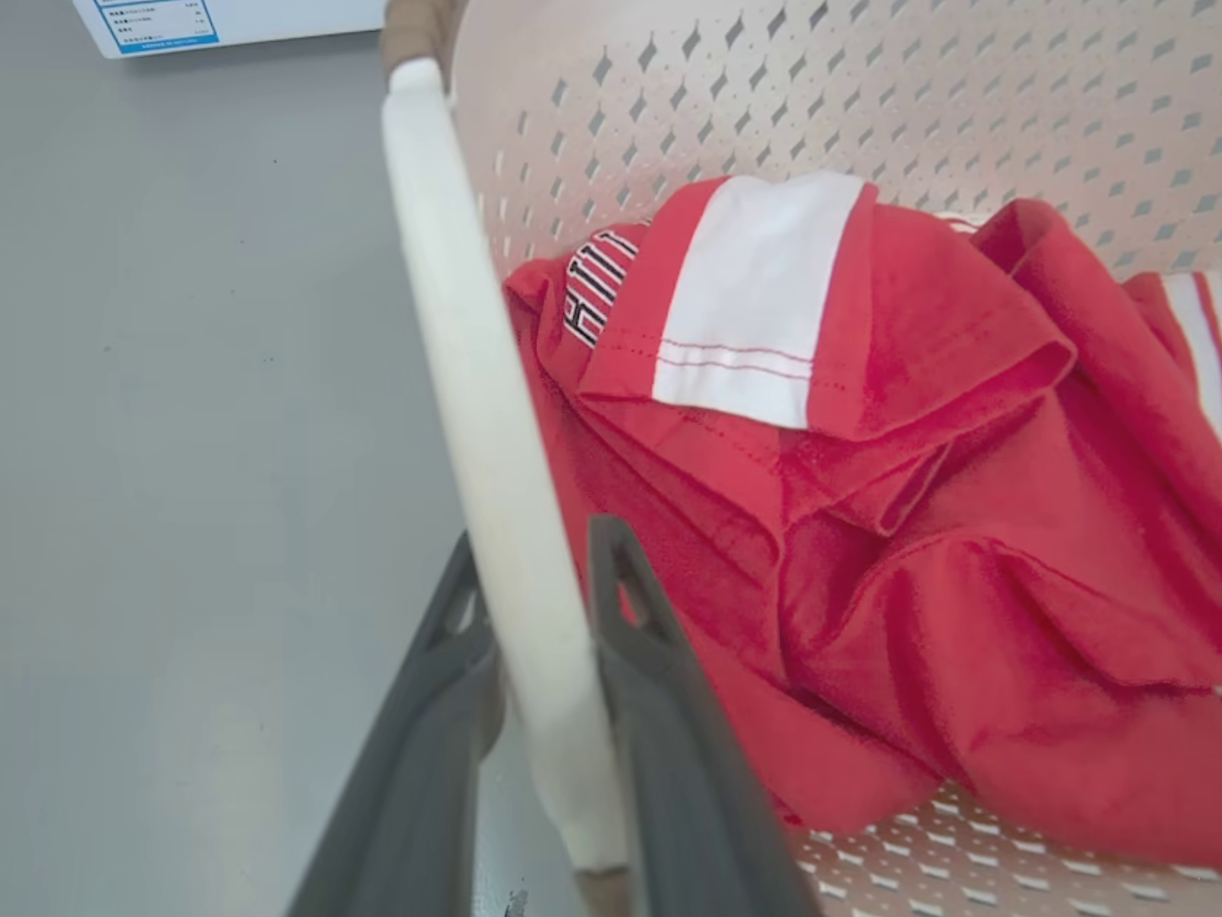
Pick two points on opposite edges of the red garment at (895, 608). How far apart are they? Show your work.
Real size ≈ 14.9 cm
Edges: (876, 821), (931, 218)
Size in pixels = sqrt((931 - 876)^2 + (821 - 218)^2) = 606 px
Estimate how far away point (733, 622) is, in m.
0.17
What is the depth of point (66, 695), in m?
0.21
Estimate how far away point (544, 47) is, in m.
0.17
